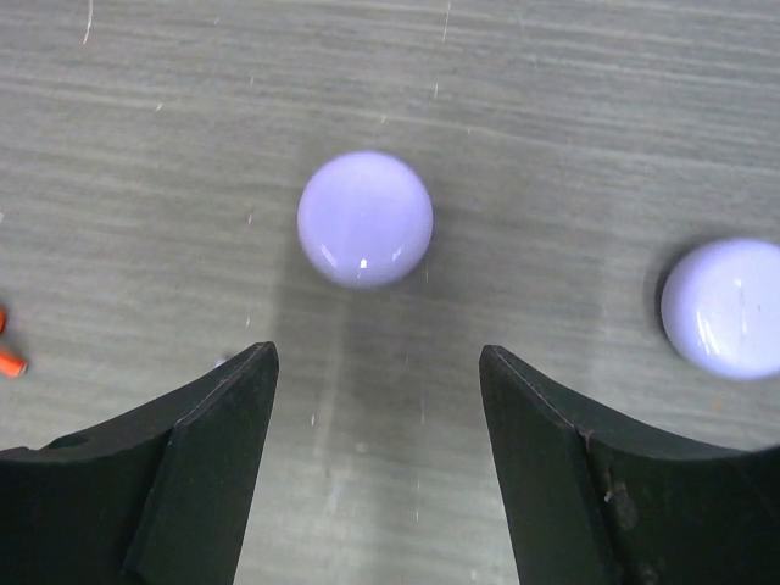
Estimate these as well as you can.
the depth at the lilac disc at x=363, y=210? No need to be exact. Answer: I'd estimate 17 centimeters.
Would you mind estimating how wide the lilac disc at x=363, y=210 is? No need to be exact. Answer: 5 centimeters, roughly.
